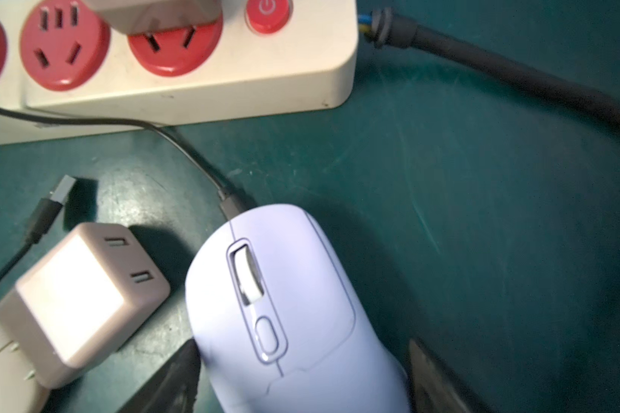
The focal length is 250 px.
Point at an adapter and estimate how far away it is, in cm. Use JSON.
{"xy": [154, 16], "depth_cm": 8.8}
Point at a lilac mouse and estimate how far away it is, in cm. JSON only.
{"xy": [287, 313], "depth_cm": 7.9}
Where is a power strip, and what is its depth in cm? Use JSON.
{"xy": [185, 98], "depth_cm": 10.4}
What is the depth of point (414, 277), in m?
0.110
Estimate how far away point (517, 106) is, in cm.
11.1
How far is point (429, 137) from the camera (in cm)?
11.4
